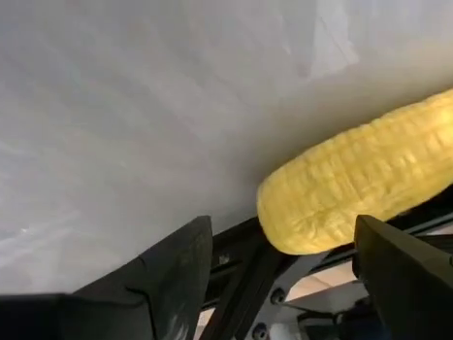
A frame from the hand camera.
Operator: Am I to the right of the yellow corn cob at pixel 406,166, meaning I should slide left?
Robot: no
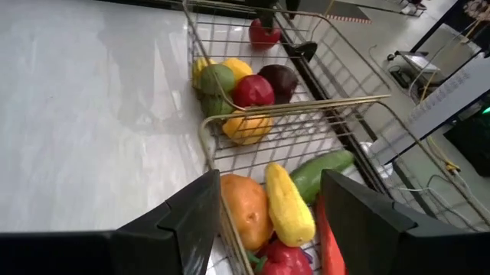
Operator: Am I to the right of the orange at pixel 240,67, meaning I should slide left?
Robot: yes
